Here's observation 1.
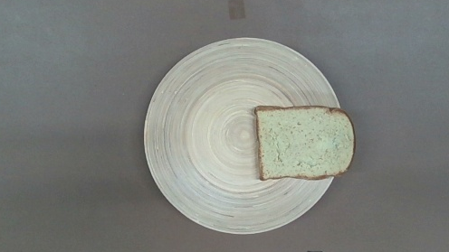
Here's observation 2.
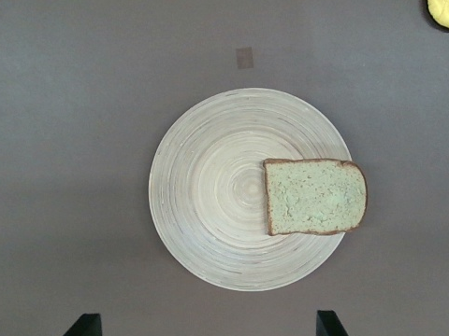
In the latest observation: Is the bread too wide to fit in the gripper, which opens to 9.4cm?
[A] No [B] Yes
B
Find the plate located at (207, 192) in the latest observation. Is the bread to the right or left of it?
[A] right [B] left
A
